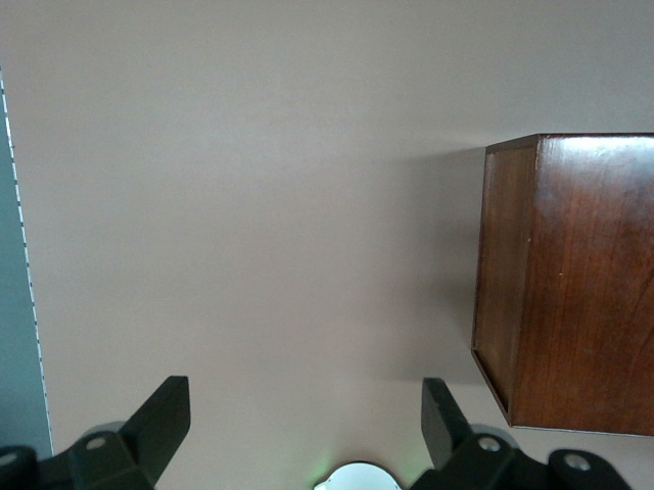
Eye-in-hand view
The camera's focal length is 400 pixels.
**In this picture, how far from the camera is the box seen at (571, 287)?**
The depth is 43.7 centimeters.

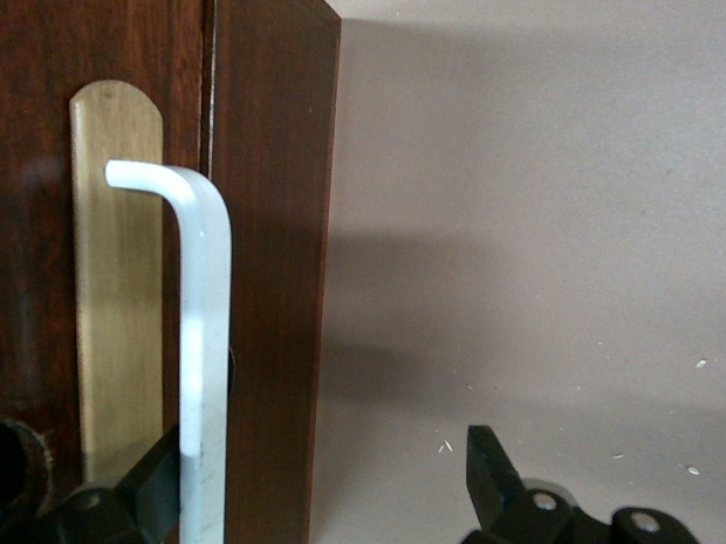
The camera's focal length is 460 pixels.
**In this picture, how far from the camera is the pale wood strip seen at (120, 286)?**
The depth is 13.0 centimeters.

